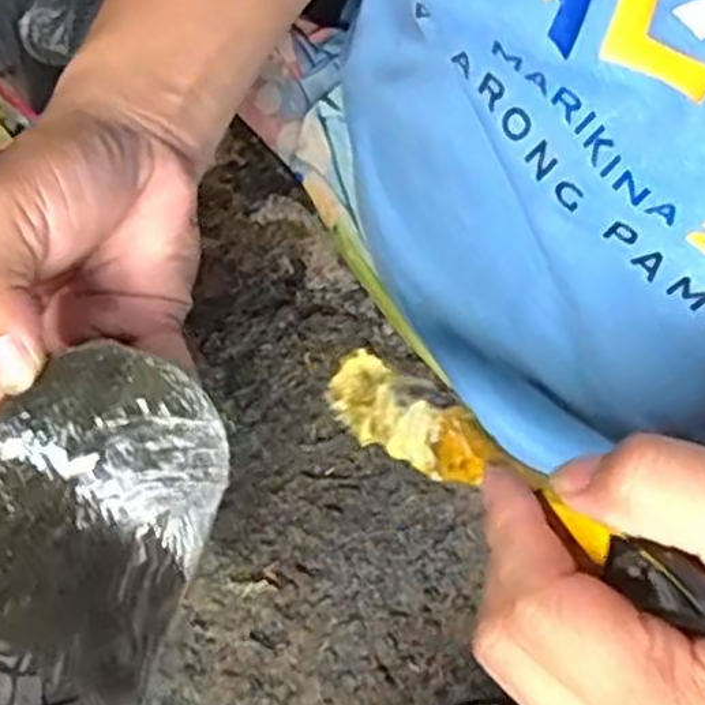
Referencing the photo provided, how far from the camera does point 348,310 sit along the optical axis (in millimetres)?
433

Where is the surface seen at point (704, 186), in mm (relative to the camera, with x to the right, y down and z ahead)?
(93, -44, 237)

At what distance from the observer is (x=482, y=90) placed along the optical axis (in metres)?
0.282

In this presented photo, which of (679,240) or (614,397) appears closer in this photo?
(679,240)

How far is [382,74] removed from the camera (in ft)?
1.151

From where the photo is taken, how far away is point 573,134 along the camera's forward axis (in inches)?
10.32

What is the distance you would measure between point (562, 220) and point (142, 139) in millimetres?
147

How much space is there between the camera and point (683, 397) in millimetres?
292

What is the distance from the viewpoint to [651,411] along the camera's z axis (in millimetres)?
305

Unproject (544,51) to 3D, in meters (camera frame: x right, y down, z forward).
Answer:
(0.054, -0.085, 0.249)

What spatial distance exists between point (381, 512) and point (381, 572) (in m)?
0.028

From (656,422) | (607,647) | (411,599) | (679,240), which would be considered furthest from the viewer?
(411,599)

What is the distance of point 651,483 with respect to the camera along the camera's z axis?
212 mm

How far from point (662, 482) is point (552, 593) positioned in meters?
0.038

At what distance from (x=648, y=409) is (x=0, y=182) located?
227 millimetres

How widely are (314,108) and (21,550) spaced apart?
0.826 ft

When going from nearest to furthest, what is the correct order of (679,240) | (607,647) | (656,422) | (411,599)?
(607,647)
(679,240)
(656,422)
(411,599)

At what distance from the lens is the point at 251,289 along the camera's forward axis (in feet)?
1.432

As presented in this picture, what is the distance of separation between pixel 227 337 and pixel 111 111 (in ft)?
0.497

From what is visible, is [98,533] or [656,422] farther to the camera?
[656,422]

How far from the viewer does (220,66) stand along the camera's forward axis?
330mm

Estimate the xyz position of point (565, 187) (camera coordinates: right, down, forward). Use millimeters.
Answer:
(64, -50, 269)
